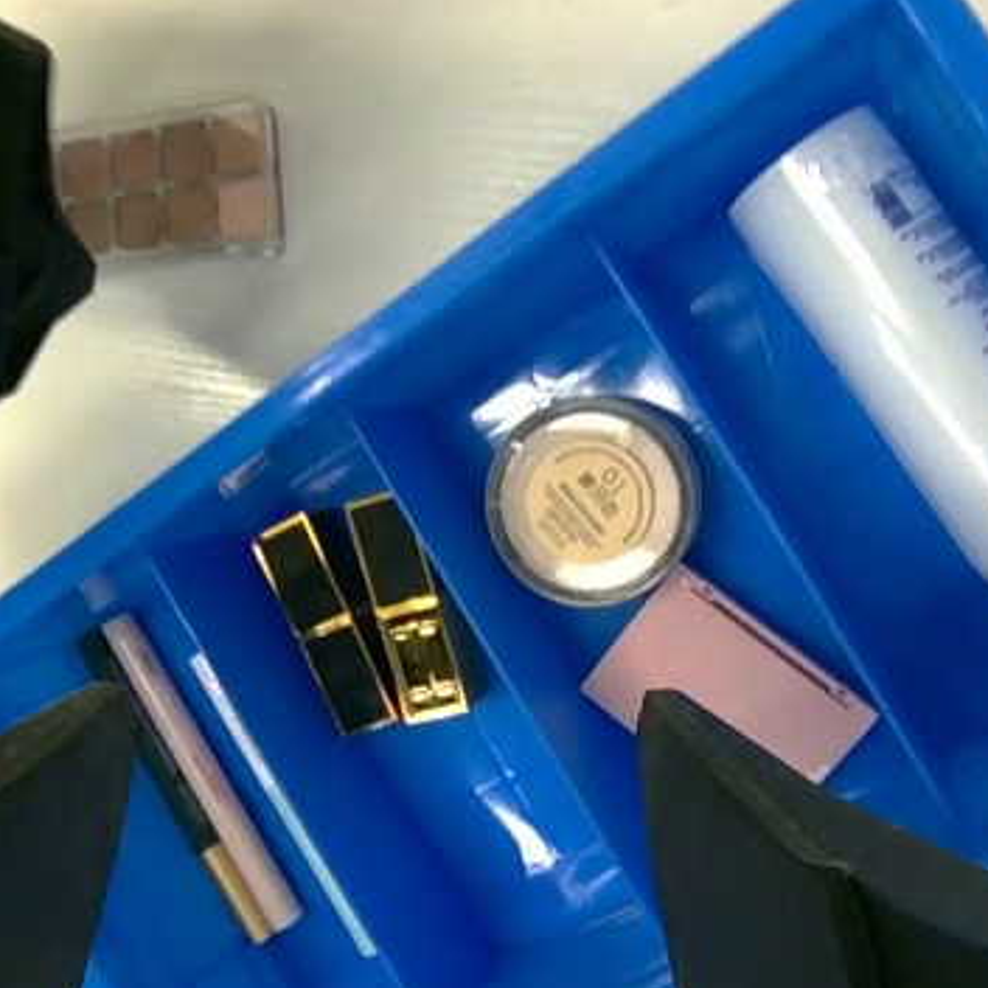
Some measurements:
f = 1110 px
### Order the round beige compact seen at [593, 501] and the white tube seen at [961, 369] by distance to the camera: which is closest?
the white tube

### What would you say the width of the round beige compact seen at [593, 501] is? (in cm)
6.0 cm

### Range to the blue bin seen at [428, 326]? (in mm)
281 mm

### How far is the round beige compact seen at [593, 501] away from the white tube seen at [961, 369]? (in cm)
10.2 cm

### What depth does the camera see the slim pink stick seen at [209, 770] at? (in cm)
40.3 cm

